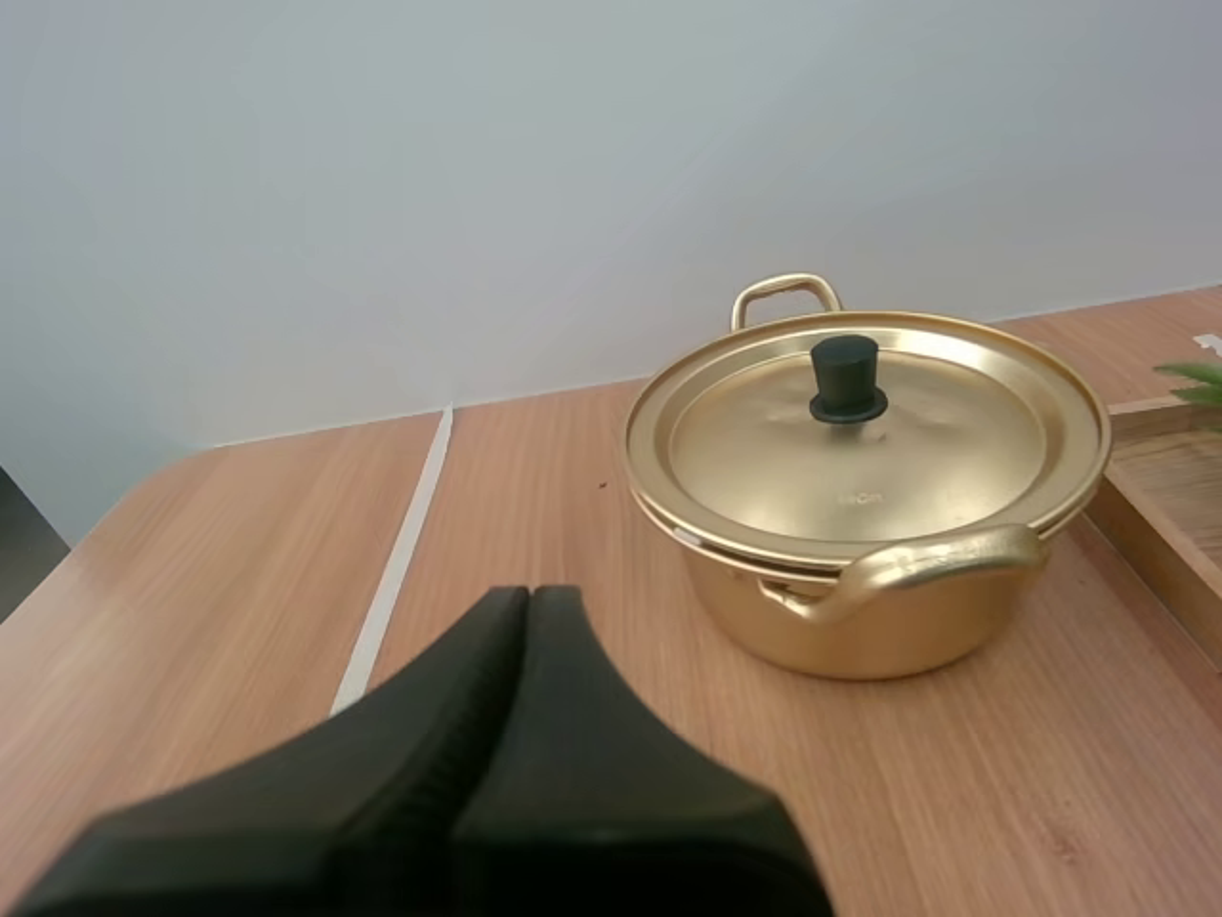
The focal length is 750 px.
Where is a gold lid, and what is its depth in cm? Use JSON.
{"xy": [990, 434], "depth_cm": 25.7}
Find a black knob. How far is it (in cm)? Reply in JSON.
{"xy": [846, 358], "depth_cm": 26.0}
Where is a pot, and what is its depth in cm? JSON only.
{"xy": [863, 507], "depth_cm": 23.6}
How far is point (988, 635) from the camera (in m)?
0.259
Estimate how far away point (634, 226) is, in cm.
43.8
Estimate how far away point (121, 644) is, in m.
0.355
